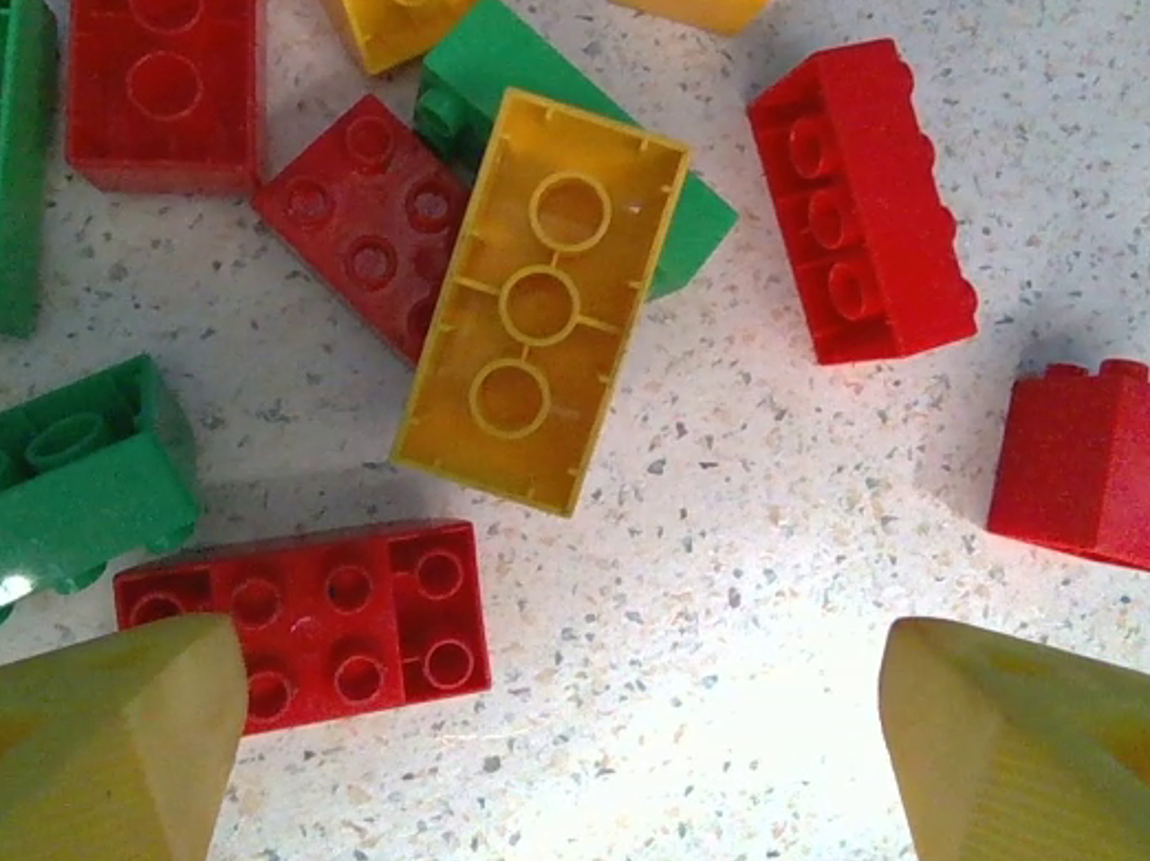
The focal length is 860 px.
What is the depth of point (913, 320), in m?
0.170
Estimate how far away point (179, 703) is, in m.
0.080
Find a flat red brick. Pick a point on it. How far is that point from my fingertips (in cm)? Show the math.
Where the fingertips would meet: pixel (557, 663), depth ≈ 9.3 cm
Flat red brick: pixel (309, 624), depth ≈ 15.3 cm
Forward = object depth − fingertip depth = 15.3 − 9.3 = 6.0 cm
Right of the fingertips ≈ -4.4 cm
Down from the fingertips ≈ 1.5 cm
Distance = √(forward² + right² + down²) = √(6.0² + (-4.4)² + 1.5²) = 7.6 cm
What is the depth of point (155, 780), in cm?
7.5
